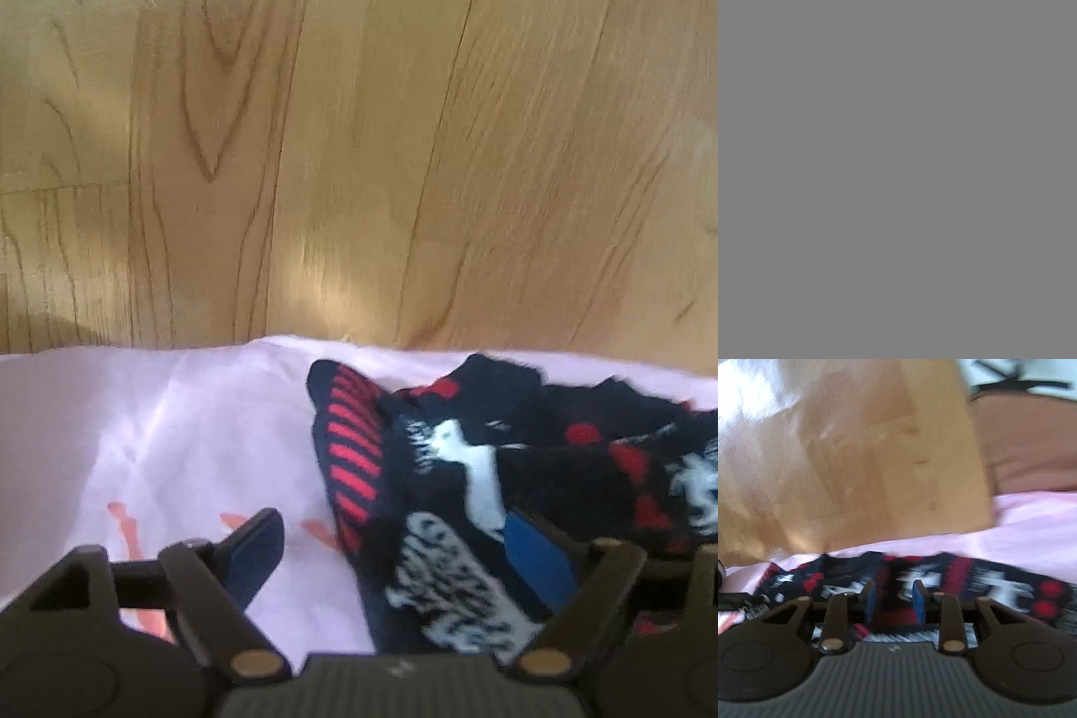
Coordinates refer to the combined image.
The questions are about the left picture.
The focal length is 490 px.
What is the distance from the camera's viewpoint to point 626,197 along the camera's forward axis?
300 millimetres

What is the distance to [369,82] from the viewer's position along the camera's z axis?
9.52 inches

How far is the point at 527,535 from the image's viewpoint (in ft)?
0.380

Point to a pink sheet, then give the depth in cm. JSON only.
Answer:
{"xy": [94, 452], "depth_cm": 19.1}

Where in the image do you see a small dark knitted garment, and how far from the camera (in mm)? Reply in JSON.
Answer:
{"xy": [553, 477], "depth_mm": 189}

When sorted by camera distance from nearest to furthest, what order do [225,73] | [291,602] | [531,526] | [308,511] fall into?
[531,526], [291,602], [308,511], [225,73]

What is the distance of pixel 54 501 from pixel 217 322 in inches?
6.32

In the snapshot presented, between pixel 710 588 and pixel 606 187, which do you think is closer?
pixel 710 588

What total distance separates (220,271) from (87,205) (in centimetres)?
9.4

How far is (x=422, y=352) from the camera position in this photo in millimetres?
316

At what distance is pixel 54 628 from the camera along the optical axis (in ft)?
0.182

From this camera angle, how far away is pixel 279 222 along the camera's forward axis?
0.915ft

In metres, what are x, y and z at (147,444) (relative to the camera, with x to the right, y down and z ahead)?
(-0.094, 0.036, 0.202)

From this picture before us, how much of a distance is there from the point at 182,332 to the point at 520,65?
26.4cm

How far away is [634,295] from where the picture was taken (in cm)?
34.6

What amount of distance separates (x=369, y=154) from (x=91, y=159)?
0.162 meters

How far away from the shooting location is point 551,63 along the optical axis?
0.800 ft

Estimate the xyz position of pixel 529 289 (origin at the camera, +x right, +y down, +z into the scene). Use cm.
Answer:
(11.9, -5.0, 33.0)

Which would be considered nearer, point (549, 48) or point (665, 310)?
point (549, 48)
